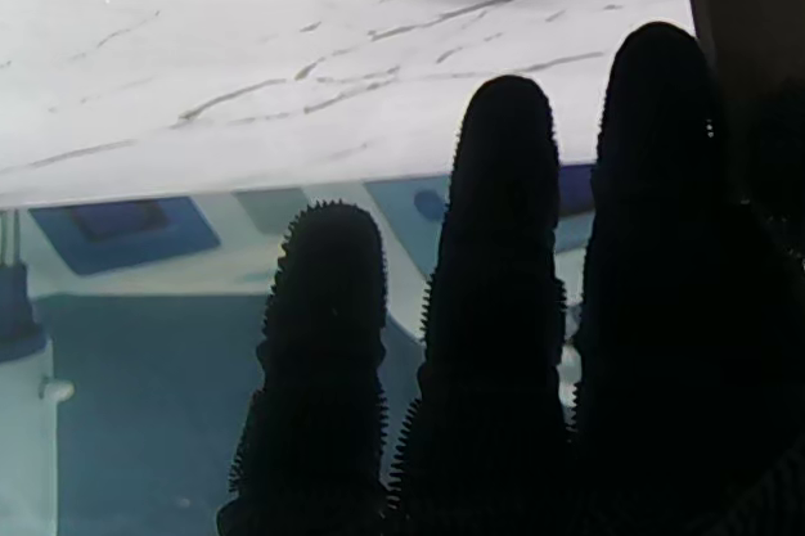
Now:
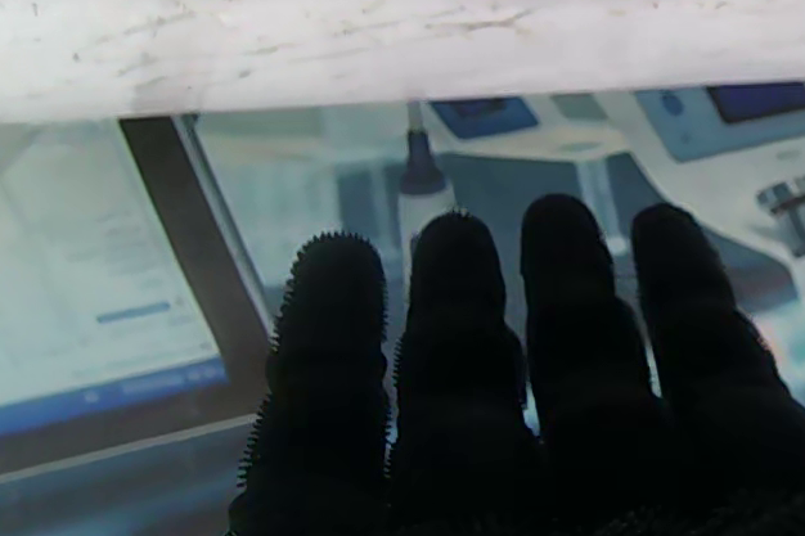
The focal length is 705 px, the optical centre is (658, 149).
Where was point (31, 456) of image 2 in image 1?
out of view
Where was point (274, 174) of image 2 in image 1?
out of view
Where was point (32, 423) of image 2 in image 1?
out of view
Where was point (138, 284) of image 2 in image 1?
out of view
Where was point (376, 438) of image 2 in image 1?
on the gripper
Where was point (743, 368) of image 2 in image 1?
on the gripper
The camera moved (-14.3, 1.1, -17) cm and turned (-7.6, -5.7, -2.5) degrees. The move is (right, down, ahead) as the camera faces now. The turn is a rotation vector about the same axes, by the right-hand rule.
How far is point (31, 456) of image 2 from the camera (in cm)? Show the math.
Same point in image 1: out of view, so can't triangulate
Depth by eye ≈ 49.1 cm
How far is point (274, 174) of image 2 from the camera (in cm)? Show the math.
Same point in image 1: out of view, so can't triangulate
Depth by eye ≈ 58.7 cm
